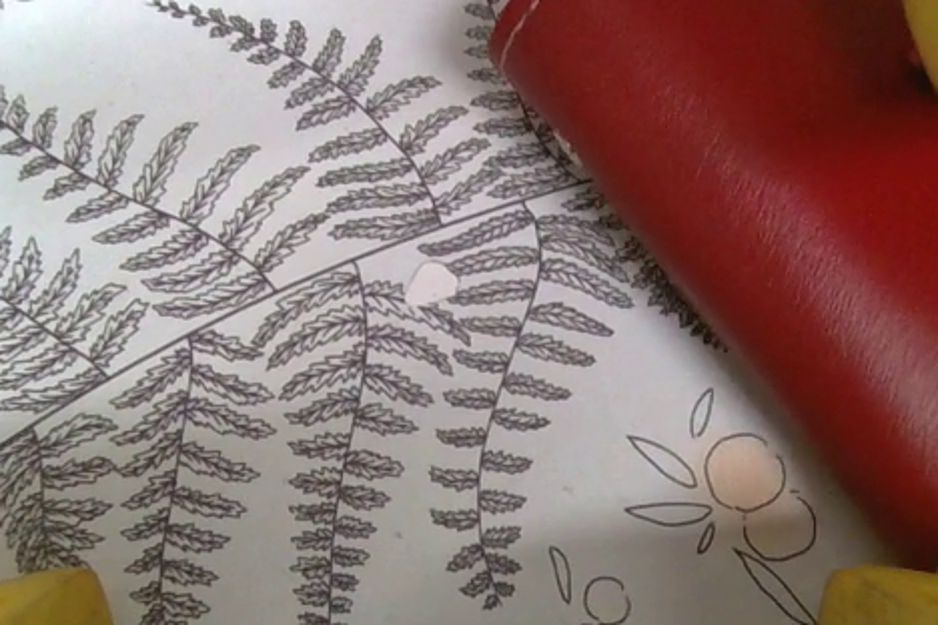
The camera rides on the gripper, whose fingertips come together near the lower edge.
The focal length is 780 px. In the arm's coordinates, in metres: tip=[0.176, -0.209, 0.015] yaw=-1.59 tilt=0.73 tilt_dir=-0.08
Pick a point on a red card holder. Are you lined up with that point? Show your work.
Red card holder: pixel (834, 173)
Spot straight below the gripper: (490, 596)
Gap right in the picture ≈ 0.041 m
Gap up in the picture ≈ 0.049 m
Picture right, in the arm's axes = (cos(yaw), sin(yaw)) = (cos(-1.59), sin(-1.59)) = (-0.019, -1.000)
Picture up, in the arm's axes = (-sin(yaw), cos(yaw)) = (1.000, -0.019)
Move = gap right * picture right + gap up * picture up = 0.041 * (-0.019, -1.000) + 0.049 * (1.000, -0.019) = (0.048, -0.042) m
Goal = tip + move = (0.176, -0.209) + (0.048, -0.042) = (0.224, -0.251) m
Distance to move = sqrt(0.048^2 + (-0.042)^2) = 0.064 m
Lined up (within 0.02 m)? 0.064 >= 0.02, so no
